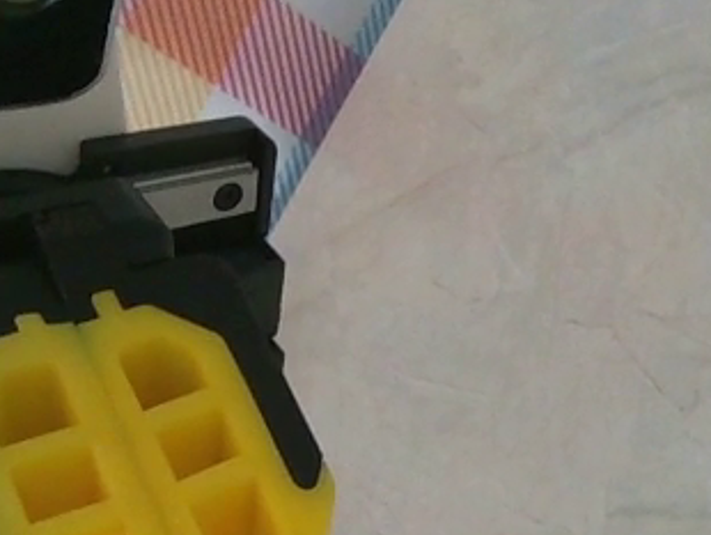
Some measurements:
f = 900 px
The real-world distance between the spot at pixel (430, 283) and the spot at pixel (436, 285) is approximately 0.3 inches.
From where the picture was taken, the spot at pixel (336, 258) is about 24.6 inches away.
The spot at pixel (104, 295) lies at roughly 4.9 inches from the camera.
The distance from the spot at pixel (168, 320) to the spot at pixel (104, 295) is 0.4 inches.
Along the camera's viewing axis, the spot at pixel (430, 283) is 20.7 inches out.
